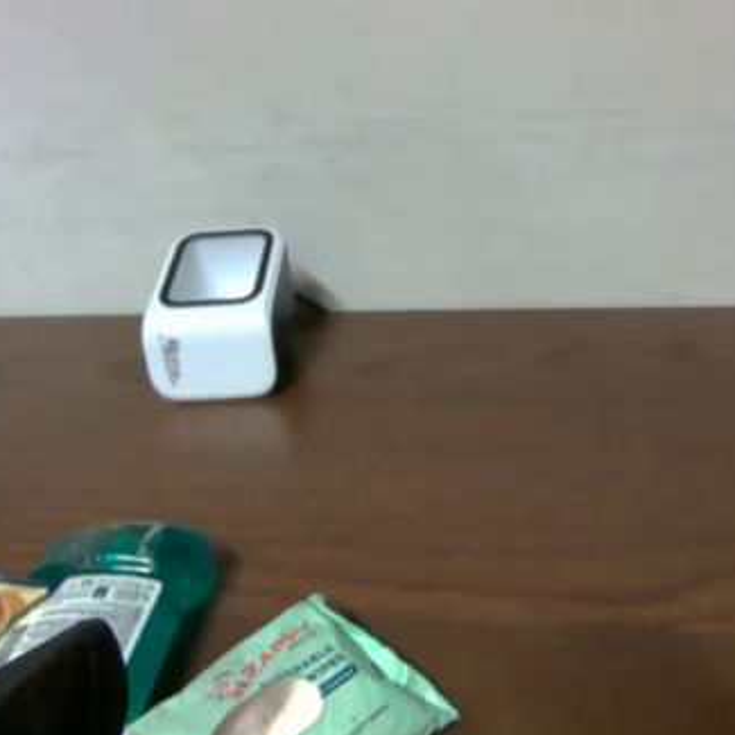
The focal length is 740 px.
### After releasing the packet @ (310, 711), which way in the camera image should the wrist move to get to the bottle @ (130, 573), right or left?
left

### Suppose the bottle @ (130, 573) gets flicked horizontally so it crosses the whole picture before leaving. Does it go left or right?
right

